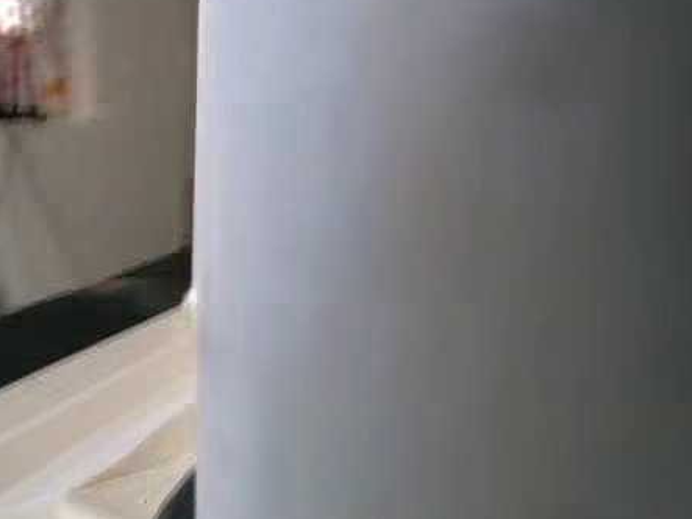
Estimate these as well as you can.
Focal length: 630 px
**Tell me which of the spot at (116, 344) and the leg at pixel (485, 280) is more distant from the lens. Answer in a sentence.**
Of the two, the spot at (116, 344) and the leg at pixel (485, 280), the farther is the spot at (116, 344).

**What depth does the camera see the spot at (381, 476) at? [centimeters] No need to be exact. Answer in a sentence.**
The camera is separated from the spot at (381, 476) by 5 centimeters.

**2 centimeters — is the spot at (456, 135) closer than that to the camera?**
no

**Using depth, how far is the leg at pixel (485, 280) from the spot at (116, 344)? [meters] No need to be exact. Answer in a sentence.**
Measured in 3D, the distance from the leg at pixel (485, 280) to the spot at (116, 344) is 0.28 meters.

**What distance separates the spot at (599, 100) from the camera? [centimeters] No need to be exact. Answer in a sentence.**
In this image, the depth of the spot at (599, 100) is roughly 4 centimeters.

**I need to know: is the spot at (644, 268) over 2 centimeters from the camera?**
yes

